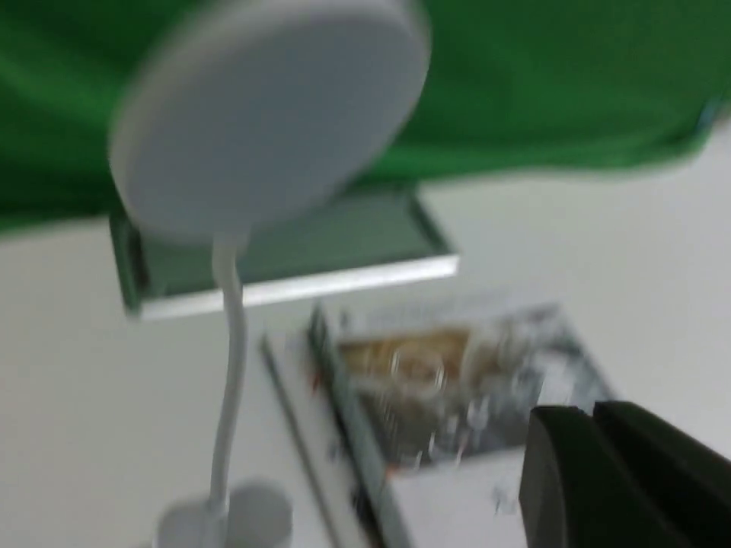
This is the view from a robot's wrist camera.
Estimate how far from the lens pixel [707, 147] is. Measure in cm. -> 84.2 cm
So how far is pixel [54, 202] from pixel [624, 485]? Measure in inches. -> 22.2 in
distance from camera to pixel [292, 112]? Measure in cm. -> 18.2 cm
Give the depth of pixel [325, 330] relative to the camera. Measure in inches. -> 19.7 in
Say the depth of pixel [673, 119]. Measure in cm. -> 78.4 cm
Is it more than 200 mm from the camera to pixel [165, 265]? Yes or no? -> yes
